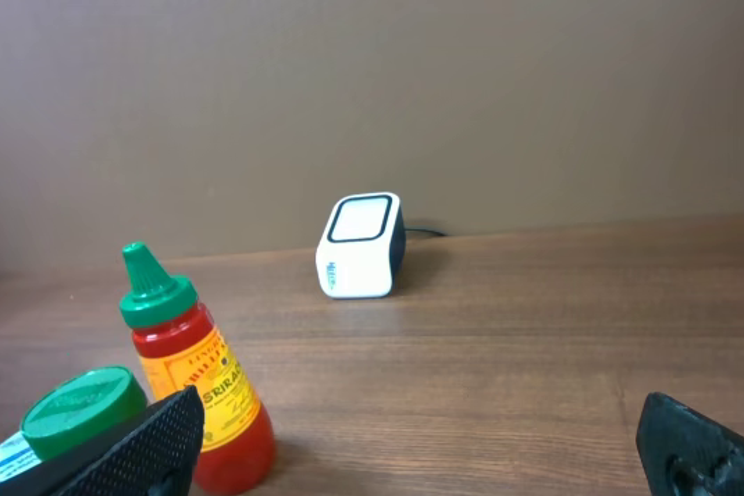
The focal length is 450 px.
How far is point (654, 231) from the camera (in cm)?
55.2
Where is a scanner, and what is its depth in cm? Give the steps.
Pixel: (359, 246)
Edge pixels: (319, 245), (405, 245)
Span in pixels = 405 − 319 = 86 px
True span ≈ 10.1 cm
Distance from the camera = focal length × true span ÷ span in pixels = 450 × 10.1 ÷ 86 = 52.8 cm
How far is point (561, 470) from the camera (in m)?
0.284
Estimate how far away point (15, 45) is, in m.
0.626
